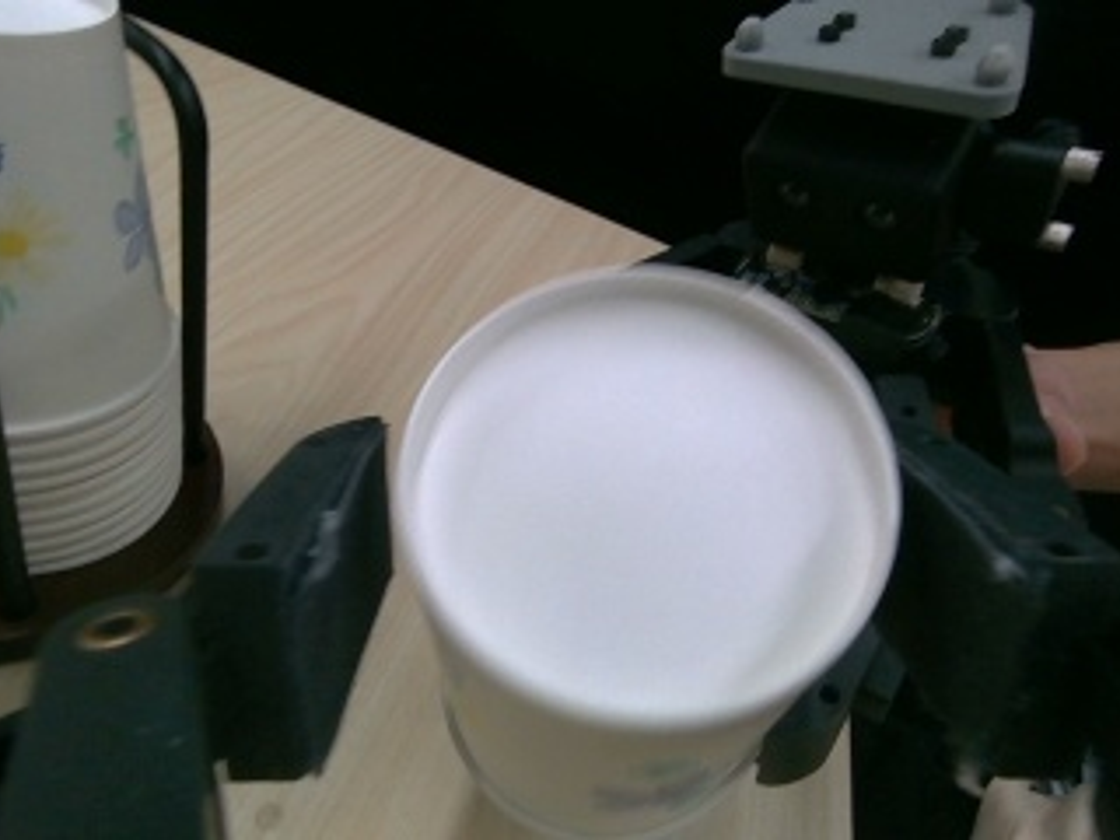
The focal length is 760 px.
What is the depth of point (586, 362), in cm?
9.0
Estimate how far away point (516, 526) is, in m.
0.083
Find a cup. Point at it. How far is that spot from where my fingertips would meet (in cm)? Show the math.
Where the fingertips would meet: at (611, 470), depth ≈ 11.4 cm
Cup: at (645, 484), depth ≈ 8.5 cm
Ahead = object depth - fingertip depth = 8.5 - 11.4 = -2.9 cm
Right of the fingertips ≈ 0.1 cm
Down from the fingertips ≈ 0.0 cm
Distance = sqrt(ahead^2 + right^2 + down^2) = sqrt((-2.9)^2 + 0.1^2 + 0.0^2) = 2.9 cm
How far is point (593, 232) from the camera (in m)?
0.473
